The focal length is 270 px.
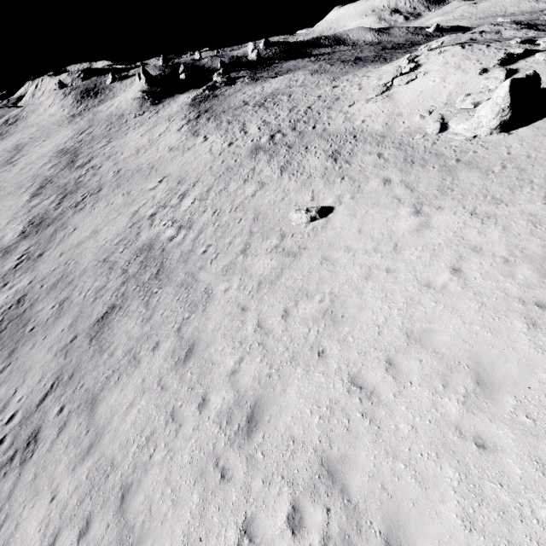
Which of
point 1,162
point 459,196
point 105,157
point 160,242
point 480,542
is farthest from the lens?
point 1,162

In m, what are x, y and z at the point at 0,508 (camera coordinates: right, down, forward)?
(-8.59, 7.41, 8.60)

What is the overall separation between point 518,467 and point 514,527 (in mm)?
970

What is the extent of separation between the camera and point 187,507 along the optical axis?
6.86 metres

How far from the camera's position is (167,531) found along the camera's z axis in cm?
664

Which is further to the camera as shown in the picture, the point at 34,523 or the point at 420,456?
the point at 34,523

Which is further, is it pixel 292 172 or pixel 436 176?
pixel 292 172

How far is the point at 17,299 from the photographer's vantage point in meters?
17.6

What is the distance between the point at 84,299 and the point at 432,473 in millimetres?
18213

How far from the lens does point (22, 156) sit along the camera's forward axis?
46875mm

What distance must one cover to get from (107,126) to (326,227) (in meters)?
49.6

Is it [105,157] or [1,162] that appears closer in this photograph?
[105,157]

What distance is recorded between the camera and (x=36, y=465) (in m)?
9.37

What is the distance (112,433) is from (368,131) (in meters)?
22.3

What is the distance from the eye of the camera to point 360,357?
26.5 ft

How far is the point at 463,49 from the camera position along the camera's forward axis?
1981cm

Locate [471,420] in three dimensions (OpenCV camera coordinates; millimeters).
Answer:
(4334, 3215, 5965)

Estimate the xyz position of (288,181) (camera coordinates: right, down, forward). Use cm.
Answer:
(107, -623, 1855)

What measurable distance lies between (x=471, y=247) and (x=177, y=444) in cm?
1153

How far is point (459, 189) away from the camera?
39.5 feet

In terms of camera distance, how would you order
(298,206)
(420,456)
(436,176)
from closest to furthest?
(420,456) < (436,176) < (298,206)

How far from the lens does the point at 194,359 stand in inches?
413

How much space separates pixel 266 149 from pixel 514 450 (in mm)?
23337
